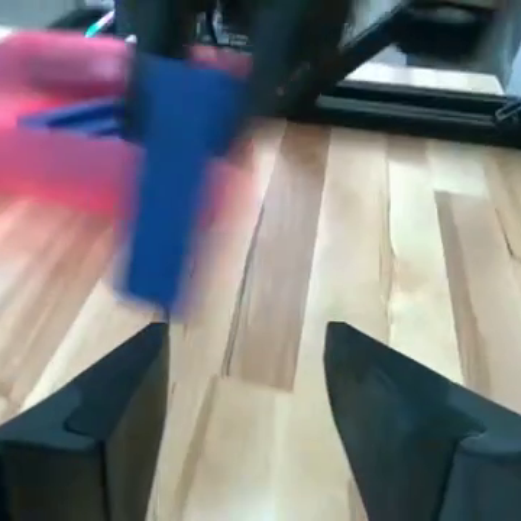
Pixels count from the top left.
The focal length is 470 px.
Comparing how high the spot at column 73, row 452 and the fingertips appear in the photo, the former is lower.
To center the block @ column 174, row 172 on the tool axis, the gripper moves 0.7 inches left and 1.4 inches up.
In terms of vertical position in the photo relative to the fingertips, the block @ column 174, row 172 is further up.
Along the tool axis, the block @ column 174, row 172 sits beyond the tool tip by 0.9 inches.
